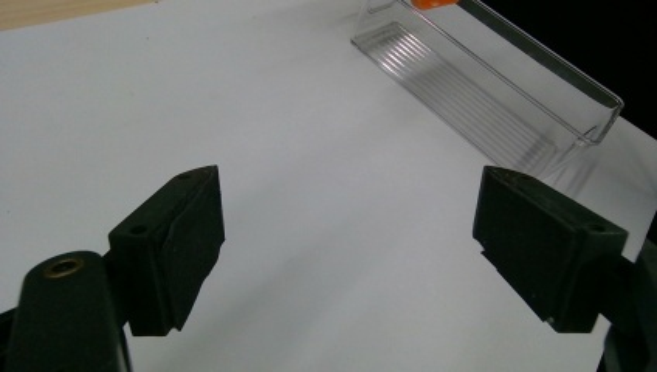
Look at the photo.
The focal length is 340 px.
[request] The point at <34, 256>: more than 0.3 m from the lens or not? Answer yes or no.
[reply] No.
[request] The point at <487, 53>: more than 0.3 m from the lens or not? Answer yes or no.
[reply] Yes.
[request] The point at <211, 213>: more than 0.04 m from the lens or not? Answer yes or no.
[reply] Yes.
